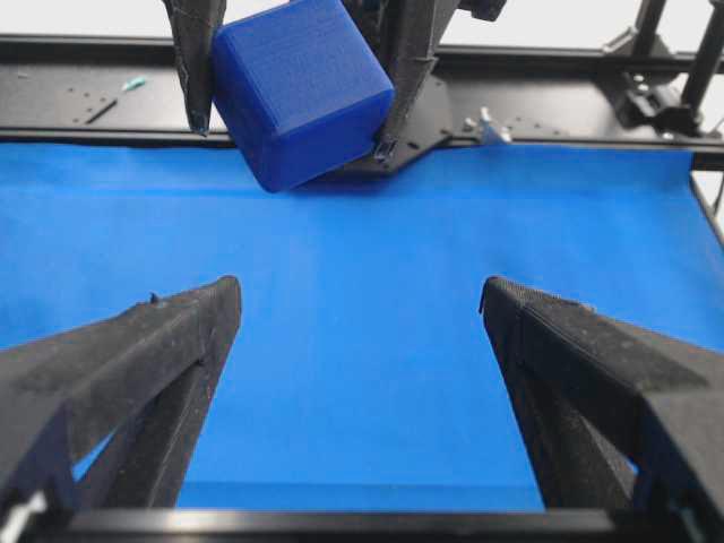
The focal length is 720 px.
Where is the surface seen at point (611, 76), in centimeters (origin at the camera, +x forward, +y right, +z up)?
(75.6, 27.6, 20.0)

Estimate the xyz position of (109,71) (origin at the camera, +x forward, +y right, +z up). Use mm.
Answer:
(738, -247, 200)

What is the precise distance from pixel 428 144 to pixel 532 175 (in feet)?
0.308

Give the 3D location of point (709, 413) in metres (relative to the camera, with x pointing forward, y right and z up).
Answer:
(0.089, 0.045, -0.018)

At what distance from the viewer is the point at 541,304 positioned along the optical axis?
136 millimetres

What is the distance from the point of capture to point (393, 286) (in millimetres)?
534

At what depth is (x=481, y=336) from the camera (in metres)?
0.503

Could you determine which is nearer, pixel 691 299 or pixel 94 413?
pixel 94 413

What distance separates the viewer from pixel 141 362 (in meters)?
0.111

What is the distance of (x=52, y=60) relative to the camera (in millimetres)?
752

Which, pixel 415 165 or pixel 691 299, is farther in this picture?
pixel 415 165

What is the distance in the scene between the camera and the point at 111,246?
55.7 centimetres

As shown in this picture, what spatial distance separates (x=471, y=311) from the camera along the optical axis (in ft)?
1.703

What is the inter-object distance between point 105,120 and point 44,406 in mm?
636

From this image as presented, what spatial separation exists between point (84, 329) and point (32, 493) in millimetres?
37

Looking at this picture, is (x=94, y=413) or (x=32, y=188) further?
(x=32, y=188)

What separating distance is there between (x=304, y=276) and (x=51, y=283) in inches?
7.33

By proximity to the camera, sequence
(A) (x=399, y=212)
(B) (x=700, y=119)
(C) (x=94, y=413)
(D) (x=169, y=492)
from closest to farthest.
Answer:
(C) (x=94, y=413)
(D) (x=169, y=492)
(A) (x=399, y=212)
(B) (x=700, y=119)

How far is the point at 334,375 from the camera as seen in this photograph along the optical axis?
0.476 meters

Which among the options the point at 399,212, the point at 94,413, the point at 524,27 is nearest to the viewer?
the point at 94,413

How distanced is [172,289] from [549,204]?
31.5 centimetres

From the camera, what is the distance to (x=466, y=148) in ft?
2.054

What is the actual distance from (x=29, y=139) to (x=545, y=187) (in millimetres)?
453
